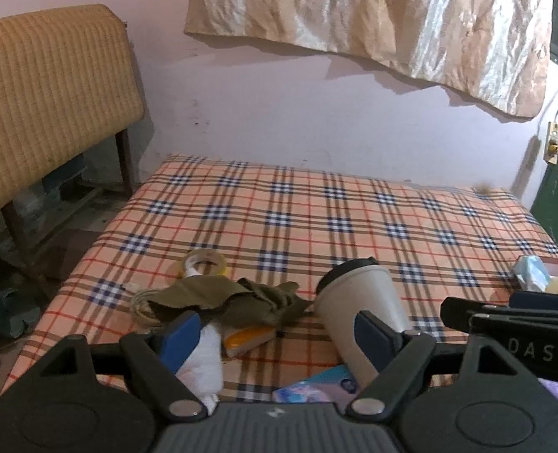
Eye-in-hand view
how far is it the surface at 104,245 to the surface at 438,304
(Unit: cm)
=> About 48.2 centimetres apart.
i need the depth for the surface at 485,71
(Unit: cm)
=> I'd say 80.4 centimetres.
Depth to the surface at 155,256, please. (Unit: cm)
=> Approximately 40.6 centimetres.
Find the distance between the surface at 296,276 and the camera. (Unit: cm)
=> Roughly 39.9 centimetres.
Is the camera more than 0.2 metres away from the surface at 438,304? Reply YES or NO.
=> YES.
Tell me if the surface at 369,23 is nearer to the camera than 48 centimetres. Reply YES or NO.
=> NO.
